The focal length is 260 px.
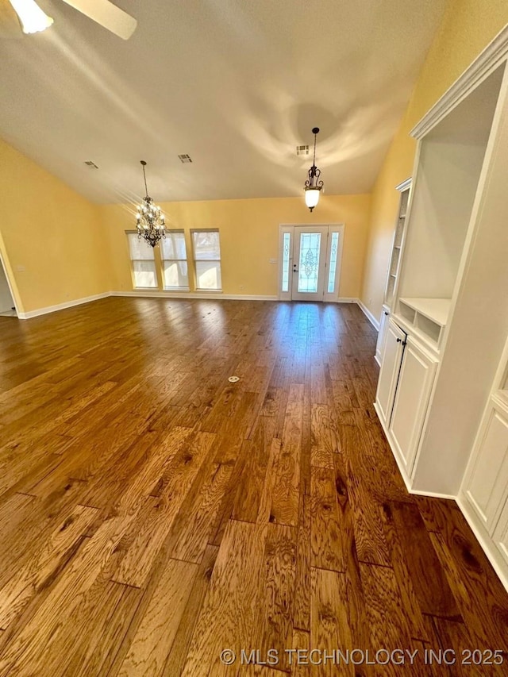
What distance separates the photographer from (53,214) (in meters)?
6.36

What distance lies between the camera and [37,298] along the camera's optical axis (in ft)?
20.0

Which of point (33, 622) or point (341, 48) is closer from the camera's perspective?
point (33, 622)

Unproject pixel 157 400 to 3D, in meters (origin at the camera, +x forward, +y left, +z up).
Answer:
(2.70, 0.99, -0.63)

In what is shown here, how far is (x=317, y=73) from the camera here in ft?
10.5

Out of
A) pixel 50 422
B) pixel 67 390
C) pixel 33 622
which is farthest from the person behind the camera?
pixel 67 390

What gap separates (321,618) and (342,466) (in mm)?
896

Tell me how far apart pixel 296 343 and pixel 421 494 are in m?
2.78

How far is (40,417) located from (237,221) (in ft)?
20.6

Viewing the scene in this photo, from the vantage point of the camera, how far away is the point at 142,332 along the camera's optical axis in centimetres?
480

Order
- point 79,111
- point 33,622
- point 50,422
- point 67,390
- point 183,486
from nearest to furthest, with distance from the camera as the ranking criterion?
point 33,622 < point 183,486 < point 50,422 < point 67,390 < point 79,111

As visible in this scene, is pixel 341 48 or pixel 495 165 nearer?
pixel 495 165

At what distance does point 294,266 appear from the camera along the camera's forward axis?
281 inches

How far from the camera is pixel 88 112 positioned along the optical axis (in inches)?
167

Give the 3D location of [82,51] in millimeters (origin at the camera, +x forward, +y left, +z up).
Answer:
(3244, 2102, 3520)

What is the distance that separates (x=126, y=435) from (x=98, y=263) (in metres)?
7.37

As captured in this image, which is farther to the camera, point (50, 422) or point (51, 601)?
point (50, 422)

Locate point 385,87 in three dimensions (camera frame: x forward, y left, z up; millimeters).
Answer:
(3355, -1669, 3187)

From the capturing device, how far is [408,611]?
1122 mm

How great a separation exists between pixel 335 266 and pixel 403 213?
376cm

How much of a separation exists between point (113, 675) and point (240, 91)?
529 cm

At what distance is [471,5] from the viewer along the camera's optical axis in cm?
183

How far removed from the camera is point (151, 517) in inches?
60.3
